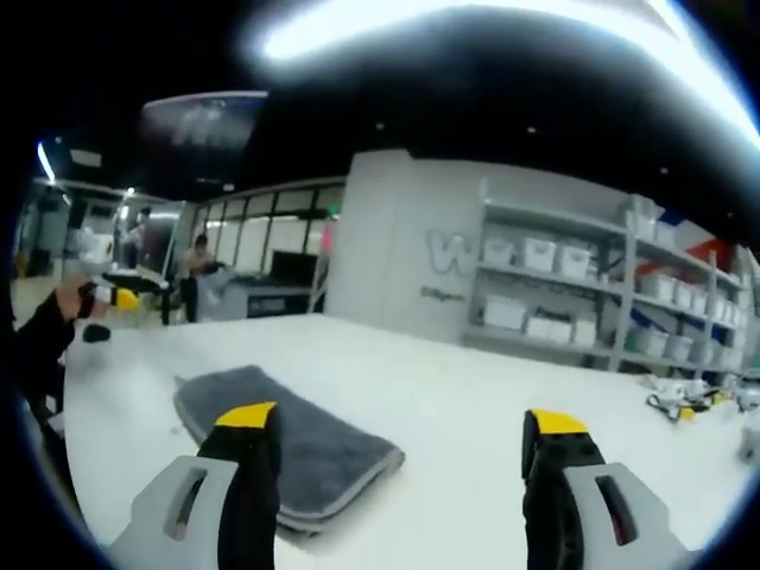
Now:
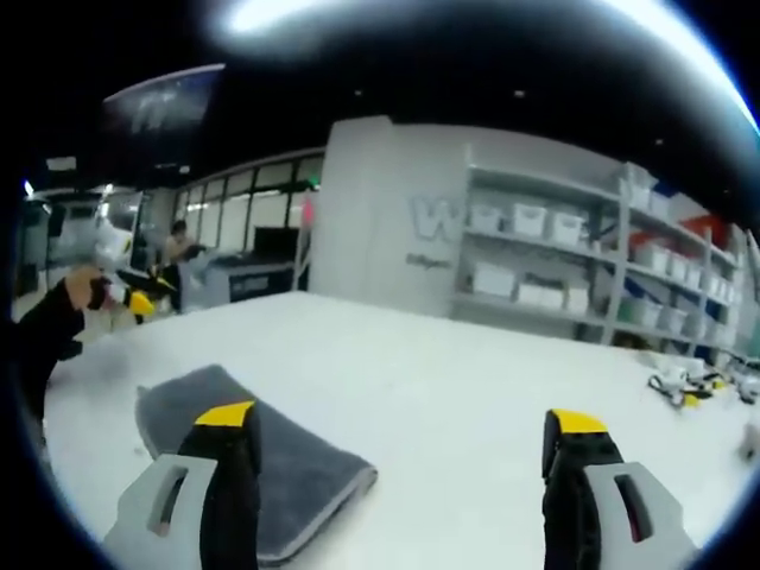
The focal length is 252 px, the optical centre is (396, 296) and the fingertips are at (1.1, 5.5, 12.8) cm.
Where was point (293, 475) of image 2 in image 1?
[329, 451]
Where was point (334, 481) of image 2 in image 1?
[366, 458]
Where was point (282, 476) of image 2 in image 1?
[320, 452]
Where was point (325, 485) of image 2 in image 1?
[359, 460]
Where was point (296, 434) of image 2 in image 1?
[329, 419]
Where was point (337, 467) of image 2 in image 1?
[369, 447]
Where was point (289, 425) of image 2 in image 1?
[321, 413]
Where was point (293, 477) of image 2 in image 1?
[331, 453]
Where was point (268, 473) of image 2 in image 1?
[307, 449]
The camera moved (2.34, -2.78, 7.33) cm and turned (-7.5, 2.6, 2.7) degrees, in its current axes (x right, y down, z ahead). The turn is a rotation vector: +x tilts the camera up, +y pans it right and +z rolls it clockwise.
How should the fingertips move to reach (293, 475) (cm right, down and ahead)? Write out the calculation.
In image 1: (329, 451)
Lens distortion: too large to triangulate
Depth ≈ 18.6 cm
Right of the camera ≈ -10.1 cm
Down from the camera ≈ 17.6 cm
From the fingertips = (right, down, depth) - fingertips = (-10.1, 17.6, 18.6) - (1.1, 5.5, 12.8) = (-11.2, 12.1, 5.8) cm
Between the fingers? no
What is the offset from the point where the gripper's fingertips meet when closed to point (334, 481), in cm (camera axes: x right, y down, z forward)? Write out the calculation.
In image 1: (366, 458)
Lens distortion: too large to triangulate
Depth ≈ 19.3 cm
Right of the camera ≈ -6.2 cm
Down from the camera ≈ 18.2 cm
From the fingertips = (right, down, depth) - fingertips = (-6.2, 18.2, 19.3) - (1.1, 5.5, 12.8) = (-7.3, 12.7, 6.5) cm
Between the fingers? no
